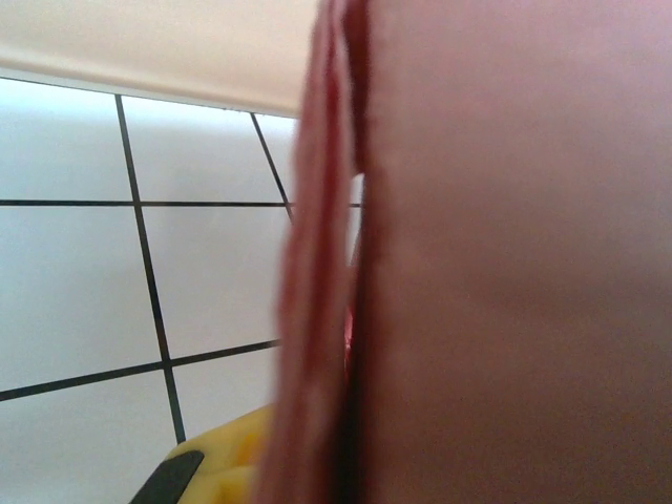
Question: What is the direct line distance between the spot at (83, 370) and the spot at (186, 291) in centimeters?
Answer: 6.2 cm

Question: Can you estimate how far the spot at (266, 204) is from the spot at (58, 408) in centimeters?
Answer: 17.0 cm

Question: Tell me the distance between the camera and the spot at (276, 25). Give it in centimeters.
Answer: 32.4 cm

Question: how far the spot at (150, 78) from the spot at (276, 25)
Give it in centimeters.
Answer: 10.5 cm

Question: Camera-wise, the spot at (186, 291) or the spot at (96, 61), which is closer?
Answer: the spot at (186, 291)

